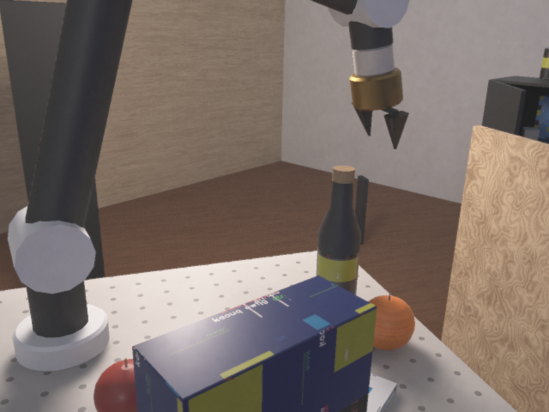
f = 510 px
Pixel (159,356) and the bottle @ (340,233) differ in depth, and the closer of them is pixel (159,356).
The straight-line distance between pixel (79,344) and the bottle @ (340,233) is 35.5 cm.
The 3D distance between pixel (196,361) and pixel (387,383) comes to 36.0 cm.
The z-distance from the camera to pixel (79,344) is 63.5 cm.
The camera depth at pixel (61,266) is 60.4 cm.
The range from the camera to pixel (323,268) is 70.4 cm.
Comparing how far pixel (473,156) and pixel (196,361) are from the camera, the nearer is pixel (196,361).
Pixel (387,383) is at a depth of 59.6 cm.
